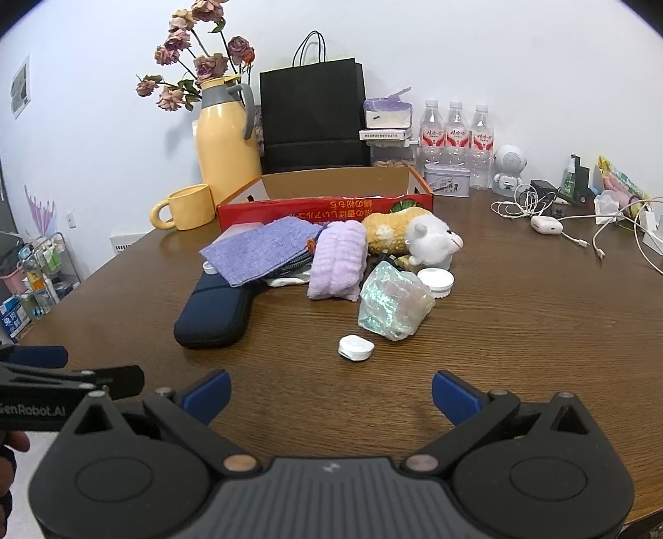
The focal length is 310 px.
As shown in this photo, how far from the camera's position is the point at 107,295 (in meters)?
0.389

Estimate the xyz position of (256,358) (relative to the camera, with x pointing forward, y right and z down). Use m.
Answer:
(0.256, -0.065, 0.076)

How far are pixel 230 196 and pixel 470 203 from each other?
0.466 meters

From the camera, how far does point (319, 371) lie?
9.39 inches

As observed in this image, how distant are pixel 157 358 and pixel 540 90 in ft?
3.040

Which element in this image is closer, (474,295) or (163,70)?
(474,295)

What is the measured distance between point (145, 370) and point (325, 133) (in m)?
0.611

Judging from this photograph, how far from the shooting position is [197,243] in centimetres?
51.3

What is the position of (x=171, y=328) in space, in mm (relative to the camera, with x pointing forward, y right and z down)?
(304, -176, 61)

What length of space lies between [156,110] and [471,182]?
101.2cm

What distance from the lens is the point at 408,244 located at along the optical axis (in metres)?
0.341

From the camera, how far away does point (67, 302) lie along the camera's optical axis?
1.275ft

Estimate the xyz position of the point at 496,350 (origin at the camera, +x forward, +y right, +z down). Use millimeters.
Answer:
(235, 144, 68)

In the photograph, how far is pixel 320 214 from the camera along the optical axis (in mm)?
431

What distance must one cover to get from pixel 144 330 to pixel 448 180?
0.627 m

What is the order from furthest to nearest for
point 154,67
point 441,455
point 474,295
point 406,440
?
point 154,67 → point 474,295 → point 406,440 → point 441,455

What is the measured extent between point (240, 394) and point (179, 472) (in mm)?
189

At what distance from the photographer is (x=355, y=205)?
0.418 metres

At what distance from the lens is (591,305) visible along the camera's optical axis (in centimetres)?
27.0

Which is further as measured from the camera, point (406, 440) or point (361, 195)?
point (361, 195)

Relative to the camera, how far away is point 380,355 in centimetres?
24.8

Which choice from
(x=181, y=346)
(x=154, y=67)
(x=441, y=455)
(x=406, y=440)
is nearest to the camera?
(x=441, y=455)

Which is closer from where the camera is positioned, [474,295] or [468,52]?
[474,295]
